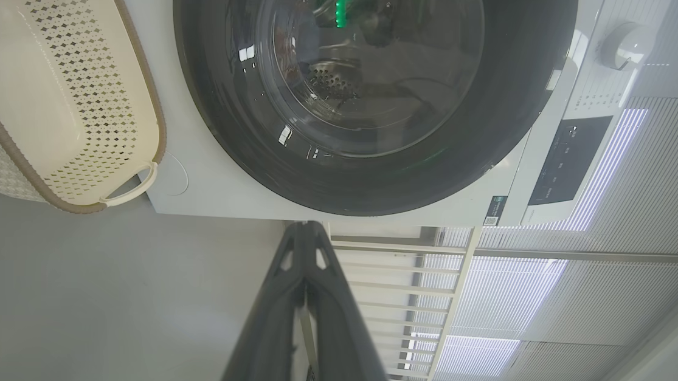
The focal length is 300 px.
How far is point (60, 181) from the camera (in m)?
0.40
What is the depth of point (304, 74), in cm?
43.2
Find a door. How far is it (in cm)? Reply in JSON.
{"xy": [240, 135], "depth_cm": 41.8}
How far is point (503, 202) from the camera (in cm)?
47.1
